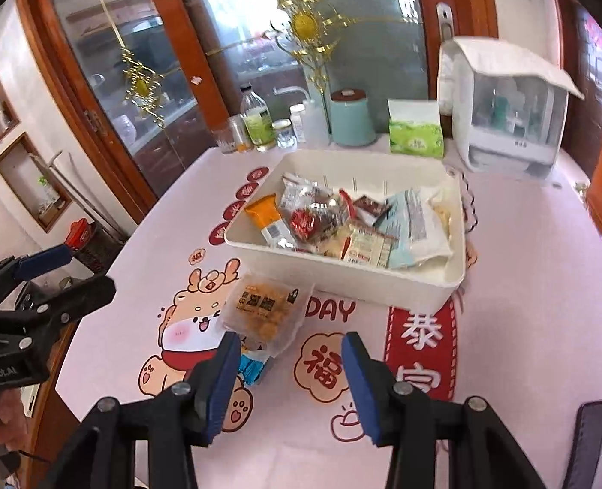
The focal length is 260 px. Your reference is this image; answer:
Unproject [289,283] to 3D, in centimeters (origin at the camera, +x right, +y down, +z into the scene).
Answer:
(-1.7, 5.7, 38.1)

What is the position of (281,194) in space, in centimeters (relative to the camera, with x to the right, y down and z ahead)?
(-3.6, -9.2, 47.8)

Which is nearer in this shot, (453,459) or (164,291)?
(453,459)

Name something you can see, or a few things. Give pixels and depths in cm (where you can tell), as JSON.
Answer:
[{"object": "blue packet", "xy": [252, 367], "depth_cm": 29.2}, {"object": "round table", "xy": [526, 240]}, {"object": "white plastic bin", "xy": [380, 281], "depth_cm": 28.6}, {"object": "tissue box", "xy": [416, 135], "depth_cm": 51.8}, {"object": "teal canister", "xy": [352, 116], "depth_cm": 55.9}]

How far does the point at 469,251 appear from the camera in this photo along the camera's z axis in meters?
0.35

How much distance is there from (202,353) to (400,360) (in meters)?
0.27

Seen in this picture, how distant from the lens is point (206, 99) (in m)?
0.70

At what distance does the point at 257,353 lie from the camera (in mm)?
300

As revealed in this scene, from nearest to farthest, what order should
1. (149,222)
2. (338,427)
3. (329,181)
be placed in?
(338,427) < (329,181) < (149,222)

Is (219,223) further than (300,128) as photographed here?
No

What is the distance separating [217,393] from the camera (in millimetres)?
75

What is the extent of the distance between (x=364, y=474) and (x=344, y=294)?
9.16 inches

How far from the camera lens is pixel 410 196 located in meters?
0.35

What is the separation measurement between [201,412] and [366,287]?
0.27 meters

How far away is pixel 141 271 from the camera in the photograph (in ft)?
1.60

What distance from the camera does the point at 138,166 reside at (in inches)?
42.36

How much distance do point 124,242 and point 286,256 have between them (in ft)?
5.33

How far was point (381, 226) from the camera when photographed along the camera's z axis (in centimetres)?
39.0
